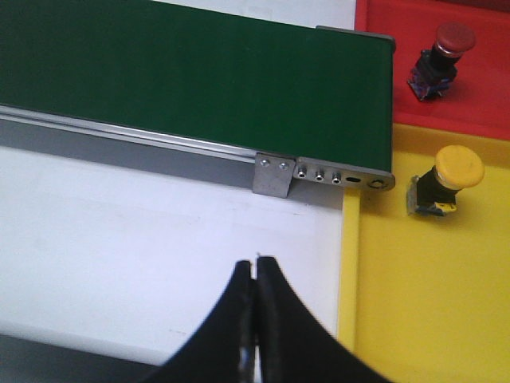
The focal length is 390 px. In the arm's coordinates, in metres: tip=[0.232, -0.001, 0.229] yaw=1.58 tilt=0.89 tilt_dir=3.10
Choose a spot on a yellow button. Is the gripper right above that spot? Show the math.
Yellow button: pixel (459, 167)
Spot straight below the gripper: (245, 366)
Offset right in the image ≈ 0.167 m
Offset up in the image ≈ 0.136 m
Image right, in the arm's axes = (cos(yaw), sin(yaw)) = (cos(1.58), sin(1.58)) = (-0.009, 1.000)
Image up, in the arm's axes = (-sin(yaw), cos(yaw)) = (-1.000, -0.009)
Move = offset right × image right + offset up × image up = 0.167 × (-0.009, 1.000) + 0.136 × (-1.000, -0.009) = (-0.138, 0.166) m
Goal = tip + move = (0.232, -0.001) + (-0.138, 0.166) = (0.094, 0.165) m
Distance to move = √((-0.138)² + 0.166²) = 0.216 m
Lined up (within 0.02 m)? 0.216 ≥ 0.02, so no
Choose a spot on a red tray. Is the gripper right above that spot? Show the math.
Red tray: pixel (475, 105)
Spot straight below the gripper: (245, 366)
Offset right in the image ≈ 0.254 m
Offset up in the image ≈ 0.262 m
Image right, in the arm's axes = (cos(yaw), sin(yaw)) = (cos(1.58), sin(1.58)) = (-0.009, 1.000)
Image up, in the arm's axes = (-sin(yaw), cos(yaw)) = (-1.000, -0.009)
Move = offset right × image right + offset up × image up = 0.254 × (-0.009, 1.000) + 0.262 × (-1.000, -0.009) = (-0.264, 0.252) m
Goal = tip + move = (0.232, -0.001) + (-0.264, 0.252) = (-0.032, 0.251) m
Distance to move = √((-0.264)² + 0.252²) = 0.365 m
Lined up (within 0.02 m)? 0.365 ≥ 0.02, so no
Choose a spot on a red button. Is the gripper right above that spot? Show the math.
Red button: pixel (456, 37)
Spot straight below the gripper: (245, 366)
Offset right in the image ≈ 0.198 m
Offset up in the image ≈ 0.276 m
Image right, in the arm's axes = (cos(yaw), sin(yaw)) = (cos(1.58), sin(1.58)) = (-0.009, 1.000)
Image up, in the arm's axes = (-sin(yaw), cos(yaw)) = (-1.000, -0.009)
Move = offset right × image right + offset up × image up = 0.198 × (-0.009, 1.000) + 0.276 × (-1.000, -0.009) = (-0.278, 0.196) m
Goal = tip + move = (0.232, -0.001) + (-0.278, 0.196) = (-0.046, 0.195) m
Distance to move = √((-0.278)² + 0.196²) = 0.340 m
Lined up (within 0.02 m)? 0.340 ≥ 0.02, so no
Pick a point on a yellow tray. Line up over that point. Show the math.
Yellow tray: pixel (424, 314)
Spot straight below the gripper: (245, 366)
Offset right in the image ≈ 0.148 m
Offset up in the image ≈ 0.039 m
Image right, in the arm's axes = (cos(yaw), sin(yaw)) = (cos(1.58), sin(1.58)) = (-0.009, 1.000)
Image up, in the arm's axes = (-sin(yaw), cos(yaw)) = (-1.000, -0.009)
Move = offset right × image right + offset up × image up = 0.148 × (-0.009, 1.000) + 0.039 × (-1.000, -0.009) = (-0.040, 0.148) m
Goal = tip + move = (0.232, -0.001) + (-0.040, 0.148) = (0.192, 0.147) m
Distance to move = √((-0.040)² + 0.148²) = 0.153 m
Lined up already (within 0.02 m)? 0.153 ≥ 0.02, so no
